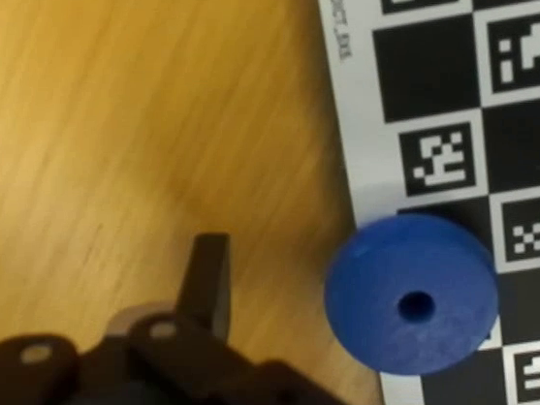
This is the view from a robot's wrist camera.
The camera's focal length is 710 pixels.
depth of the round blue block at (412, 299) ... 6in.
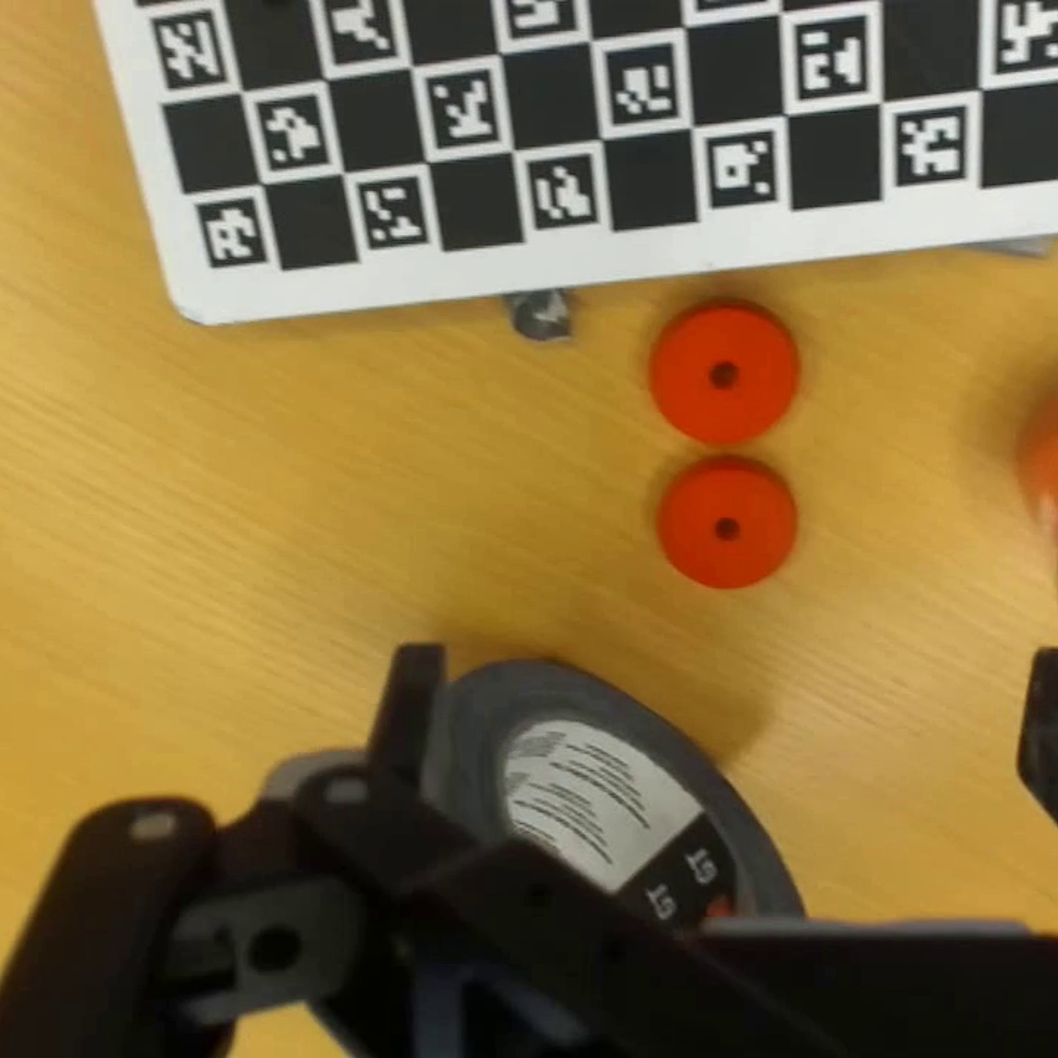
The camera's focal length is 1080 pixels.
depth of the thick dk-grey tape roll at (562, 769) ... 12in.
